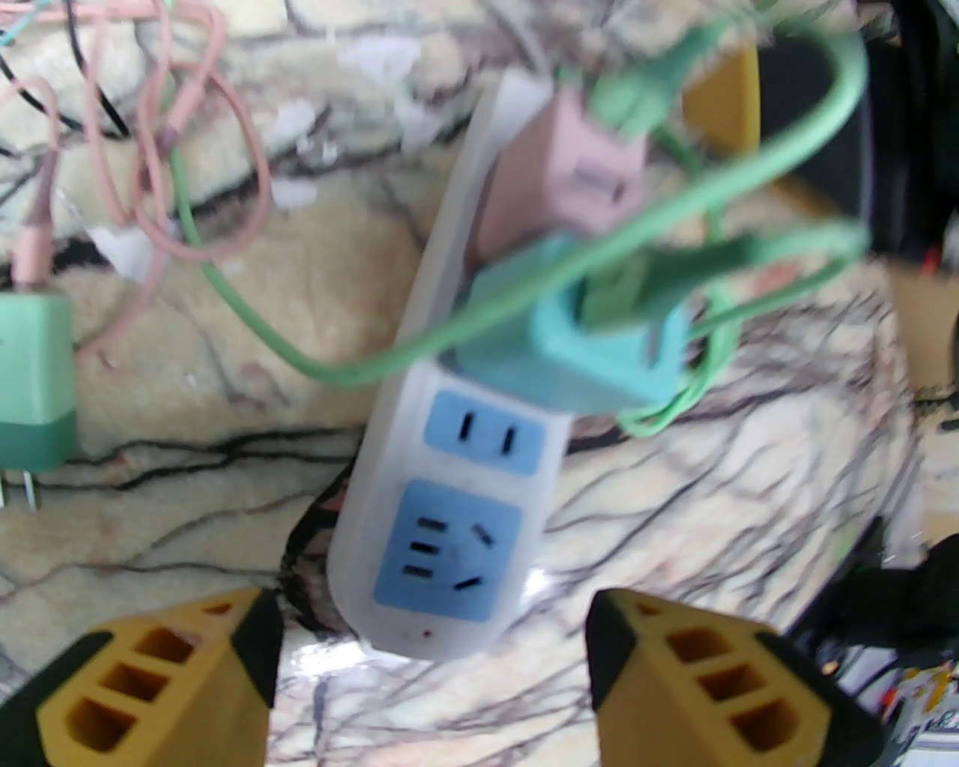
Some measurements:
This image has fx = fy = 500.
[request] Suppose this picture is shown in a mirrored, selfie-style preview. Does the loose green adapter at pixel (34, 375) appear on the left or right side of the pink plug at pixel (577, 180)?
[reply] right
[request] For someone standing opposite the camera and facing it, is the loose green adapter at pixel (34, 375) to their left or right of the pink plug at pixel (577, 180)?
[reply] right
